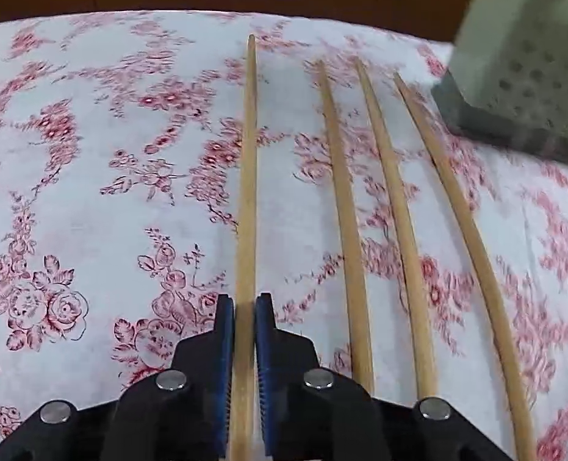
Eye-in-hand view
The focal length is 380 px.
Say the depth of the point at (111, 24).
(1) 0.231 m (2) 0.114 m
1

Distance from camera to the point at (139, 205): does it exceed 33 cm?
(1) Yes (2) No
2

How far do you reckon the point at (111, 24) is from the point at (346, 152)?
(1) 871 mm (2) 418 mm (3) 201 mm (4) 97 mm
3

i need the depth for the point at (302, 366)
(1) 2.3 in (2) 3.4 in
2

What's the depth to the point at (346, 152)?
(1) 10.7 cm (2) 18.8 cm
2

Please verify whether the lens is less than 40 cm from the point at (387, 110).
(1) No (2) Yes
2

